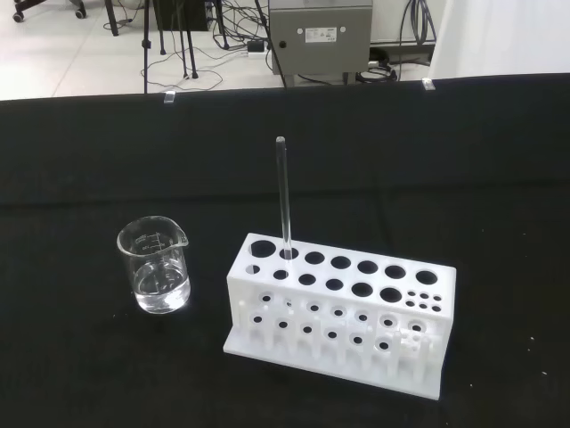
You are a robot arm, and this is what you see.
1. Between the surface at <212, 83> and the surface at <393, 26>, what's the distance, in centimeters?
95.4
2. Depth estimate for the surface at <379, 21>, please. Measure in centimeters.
274.4
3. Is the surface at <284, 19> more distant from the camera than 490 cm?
no
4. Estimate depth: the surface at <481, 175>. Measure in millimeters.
829
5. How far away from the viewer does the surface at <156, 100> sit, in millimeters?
1033
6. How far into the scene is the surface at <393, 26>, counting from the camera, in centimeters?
275.9
